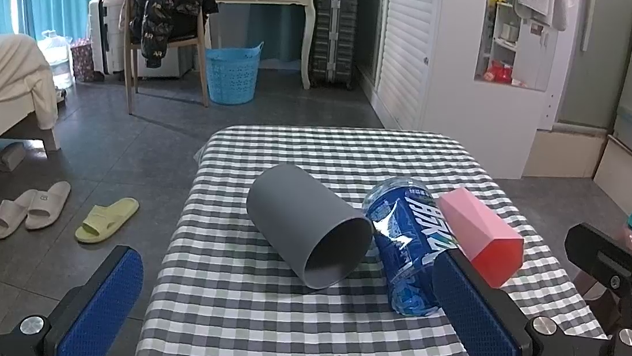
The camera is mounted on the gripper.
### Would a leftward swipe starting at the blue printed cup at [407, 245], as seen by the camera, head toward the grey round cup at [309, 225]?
Yes

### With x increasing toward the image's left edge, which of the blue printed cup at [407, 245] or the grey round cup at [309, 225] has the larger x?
The grey round cup

